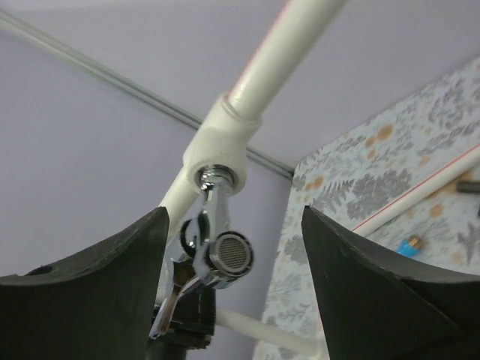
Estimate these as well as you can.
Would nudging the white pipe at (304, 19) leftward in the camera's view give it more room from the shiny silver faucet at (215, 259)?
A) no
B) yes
A) no
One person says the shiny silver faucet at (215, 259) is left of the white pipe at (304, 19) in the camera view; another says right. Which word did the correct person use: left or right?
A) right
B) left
B) left
